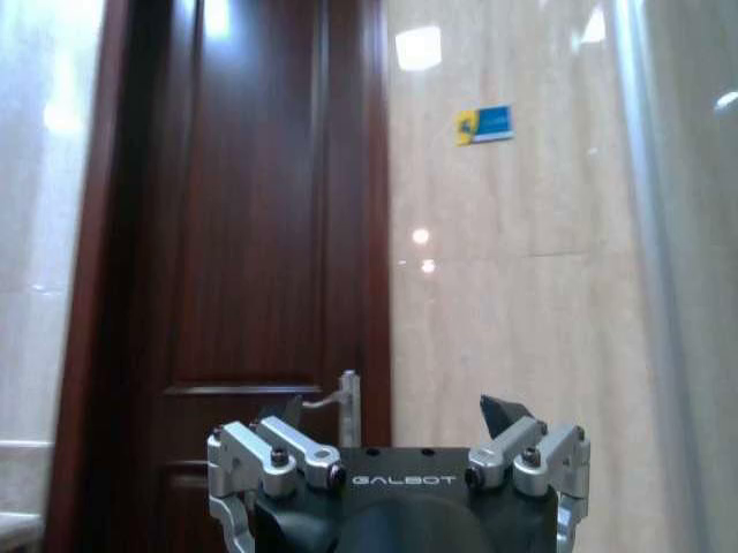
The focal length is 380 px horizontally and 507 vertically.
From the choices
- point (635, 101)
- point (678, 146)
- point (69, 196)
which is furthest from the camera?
point (69, 196)

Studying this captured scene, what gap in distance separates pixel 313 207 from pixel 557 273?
22.69 inches

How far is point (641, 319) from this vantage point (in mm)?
737

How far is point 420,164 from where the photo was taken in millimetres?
841

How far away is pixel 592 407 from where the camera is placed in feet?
2.40

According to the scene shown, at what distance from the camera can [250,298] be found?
3.069 ft

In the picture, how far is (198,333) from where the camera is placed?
94.3cm

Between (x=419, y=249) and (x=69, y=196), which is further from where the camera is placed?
(x=69, y=196)

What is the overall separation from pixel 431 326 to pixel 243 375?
1.522 feet

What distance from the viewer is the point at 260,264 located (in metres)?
0.95

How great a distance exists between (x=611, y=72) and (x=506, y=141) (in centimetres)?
26.4

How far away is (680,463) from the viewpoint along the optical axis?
0.64 m

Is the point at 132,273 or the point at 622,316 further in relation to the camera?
the point at 132,273

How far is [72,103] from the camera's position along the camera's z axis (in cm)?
101.7

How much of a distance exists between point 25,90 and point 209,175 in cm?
56.1

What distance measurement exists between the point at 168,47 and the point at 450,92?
33.03 inches

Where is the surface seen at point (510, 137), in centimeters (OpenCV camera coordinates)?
(30.8, -24.3, 82.9)

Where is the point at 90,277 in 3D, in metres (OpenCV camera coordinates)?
(-0.675, -0.011, 0.893)

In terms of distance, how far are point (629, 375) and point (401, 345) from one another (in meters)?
0.45

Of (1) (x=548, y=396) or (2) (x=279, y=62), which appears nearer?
(1) (x=548, y=396)

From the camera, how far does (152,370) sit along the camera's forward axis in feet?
3.10

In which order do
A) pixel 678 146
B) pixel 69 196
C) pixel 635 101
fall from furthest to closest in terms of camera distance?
pixel 69 196 > pixel 635 101 > pixel 678 146

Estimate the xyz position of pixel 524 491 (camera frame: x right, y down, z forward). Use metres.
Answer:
(0.047, 0.048, 0.115)
